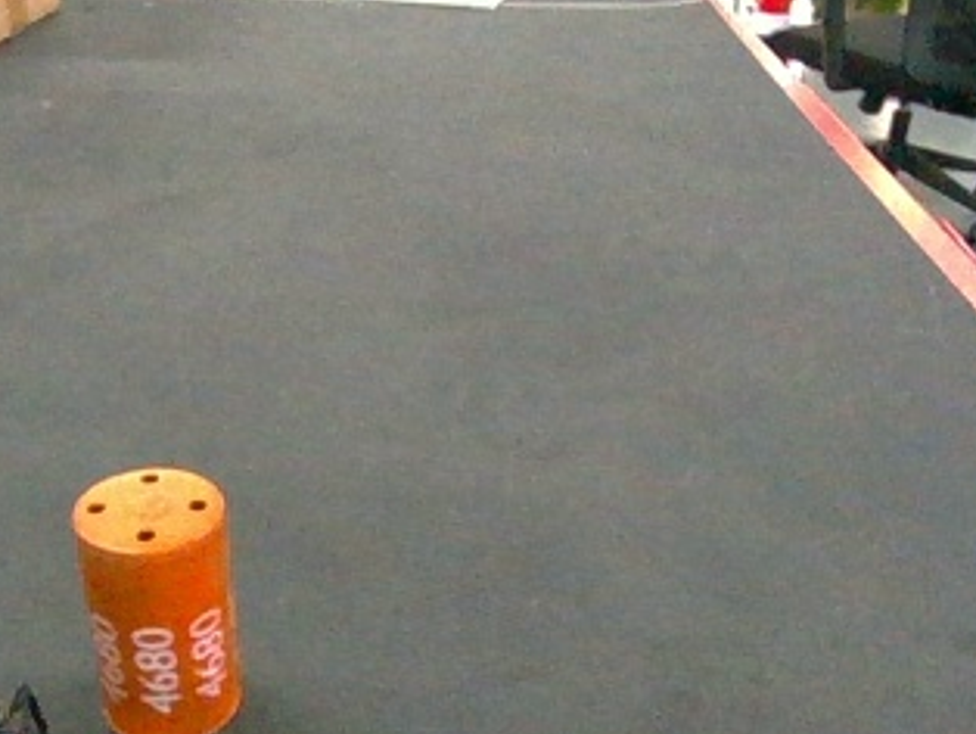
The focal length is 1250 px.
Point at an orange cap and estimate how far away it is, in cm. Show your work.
Pixel: (160, 614)
Edge pixels: (93, 619), (231, 597)
Apparent size = √((231 − 93)² + (619 − 597)²) = 140 px
Real size ≈ 4.2 cm
Depth = focal length × real size ÷ apparent size = 1250 × 4.2 ÷ 140 = 37.5 cm
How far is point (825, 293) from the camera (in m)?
0.752
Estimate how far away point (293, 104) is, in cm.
106.9
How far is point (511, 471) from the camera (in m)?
0.560
